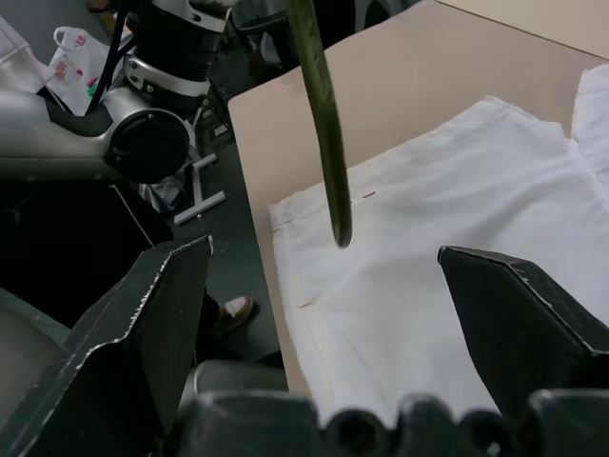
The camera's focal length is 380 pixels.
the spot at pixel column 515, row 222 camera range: 25.1 cm
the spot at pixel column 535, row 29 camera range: 41.8 cm
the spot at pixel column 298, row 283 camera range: 30.1 cm
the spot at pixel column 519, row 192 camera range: 26.6 cm
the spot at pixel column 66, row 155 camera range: 28.6 cm
